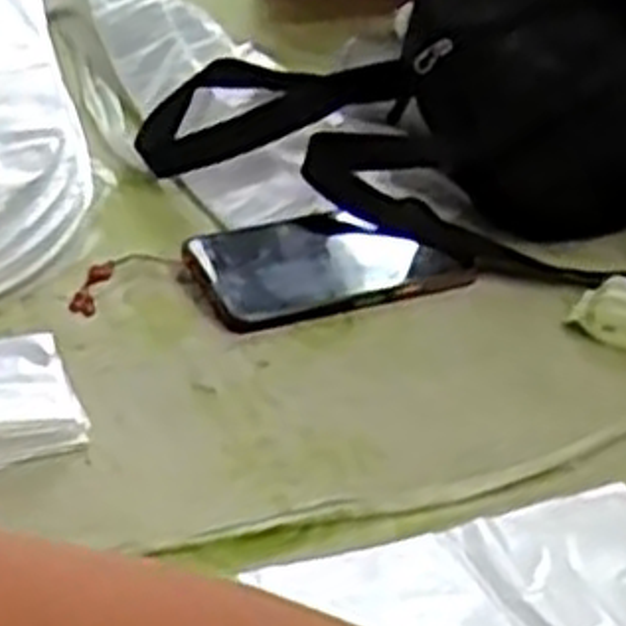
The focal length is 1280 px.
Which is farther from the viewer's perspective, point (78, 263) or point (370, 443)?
point (78, 263)

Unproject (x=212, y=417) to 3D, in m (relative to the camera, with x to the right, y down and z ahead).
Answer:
(-0.051, 0.053, 0.647)

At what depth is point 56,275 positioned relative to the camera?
73.5 centimetres

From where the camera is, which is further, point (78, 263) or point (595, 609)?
point (78, 263)

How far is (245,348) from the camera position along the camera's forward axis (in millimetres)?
696

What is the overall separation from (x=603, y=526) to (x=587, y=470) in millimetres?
50

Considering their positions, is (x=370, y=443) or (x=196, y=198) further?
(x=196, y=198)

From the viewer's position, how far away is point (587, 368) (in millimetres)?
713

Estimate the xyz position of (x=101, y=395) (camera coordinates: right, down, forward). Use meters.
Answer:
(-0.108, 0.042, 0.647)

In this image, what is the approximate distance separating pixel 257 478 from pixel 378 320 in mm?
150

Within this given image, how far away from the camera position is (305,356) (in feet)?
2.29

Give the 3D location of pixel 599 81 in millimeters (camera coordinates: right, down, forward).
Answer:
(169, -137, 811)

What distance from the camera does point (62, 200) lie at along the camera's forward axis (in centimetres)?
76.0

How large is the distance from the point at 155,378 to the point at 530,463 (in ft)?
0.63

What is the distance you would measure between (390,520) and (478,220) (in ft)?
1.00

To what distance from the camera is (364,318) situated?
729 millimetres

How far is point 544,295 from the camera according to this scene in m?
0.77

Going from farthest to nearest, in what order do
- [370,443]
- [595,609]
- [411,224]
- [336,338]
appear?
1. [411,224]
2. [336,338]
3. [370,443]
4. [595,609]

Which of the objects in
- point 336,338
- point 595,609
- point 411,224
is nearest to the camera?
point 595,609

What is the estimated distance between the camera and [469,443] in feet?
2.11

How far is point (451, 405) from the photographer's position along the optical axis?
0.67 m

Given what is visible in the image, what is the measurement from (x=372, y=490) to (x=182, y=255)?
0.675ft

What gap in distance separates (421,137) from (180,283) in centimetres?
19.5
